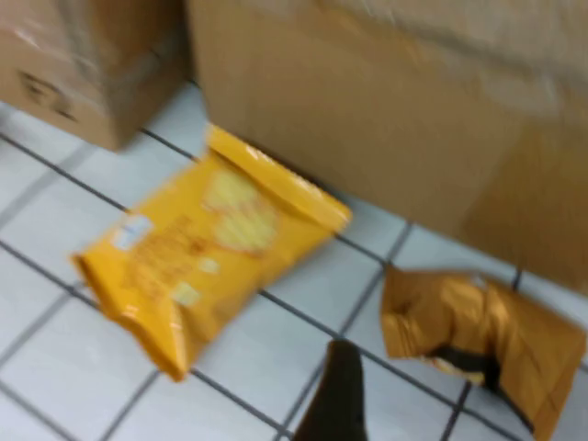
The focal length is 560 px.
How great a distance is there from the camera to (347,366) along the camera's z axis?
0.337 feet

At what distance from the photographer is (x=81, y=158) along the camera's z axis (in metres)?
0.251

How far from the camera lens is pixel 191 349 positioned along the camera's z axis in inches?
7.92

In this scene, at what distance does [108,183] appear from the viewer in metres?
0.247

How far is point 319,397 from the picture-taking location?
0.304ft

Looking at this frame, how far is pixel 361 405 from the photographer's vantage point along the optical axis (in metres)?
0.091

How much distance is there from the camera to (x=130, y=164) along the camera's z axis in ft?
0.822

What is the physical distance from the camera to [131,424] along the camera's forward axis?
199 mm
